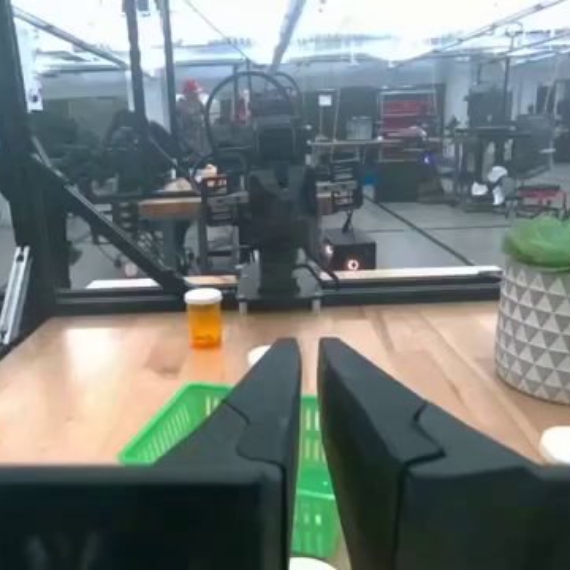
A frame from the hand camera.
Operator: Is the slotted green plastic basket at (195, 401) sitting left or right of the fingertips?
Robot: left
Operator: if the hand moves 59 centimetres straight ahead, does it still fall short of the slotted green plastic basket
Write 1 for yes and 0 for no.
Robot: 0
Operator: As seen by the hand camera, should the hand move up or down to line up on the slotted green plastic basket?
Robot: down
